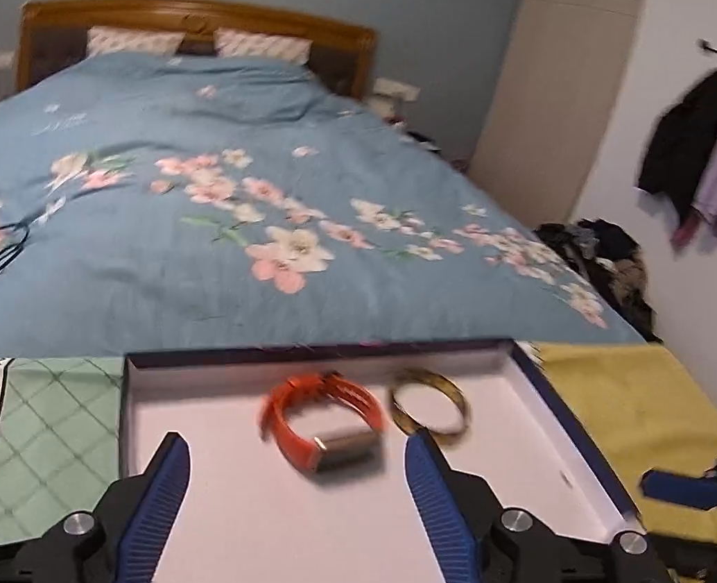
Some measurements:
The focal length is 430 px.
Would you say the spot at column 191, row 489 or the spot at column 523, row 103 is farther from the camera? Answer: the spot at column 523, row 103
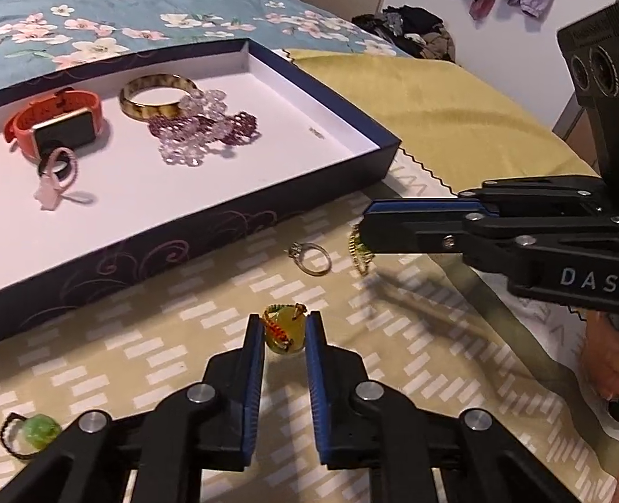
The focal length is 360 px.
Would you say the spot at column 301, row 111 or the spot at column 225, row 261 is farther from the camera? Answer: the spot at column 301, row 111
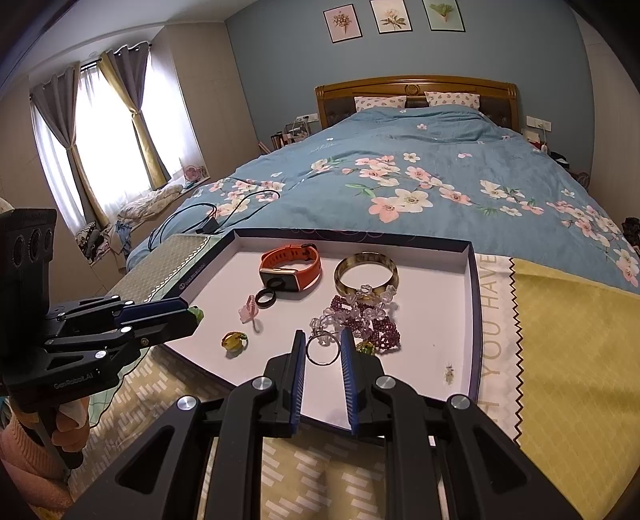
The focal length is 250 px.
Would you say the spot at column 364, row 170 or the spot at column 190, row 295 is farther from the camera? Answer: the spot at column 364, row 170
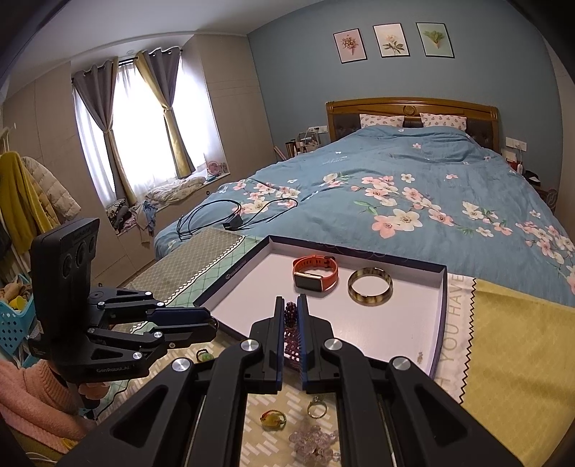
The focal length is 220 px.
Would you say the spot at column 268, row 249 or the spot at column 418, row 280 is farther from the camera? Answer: the spot at column 268, row 249
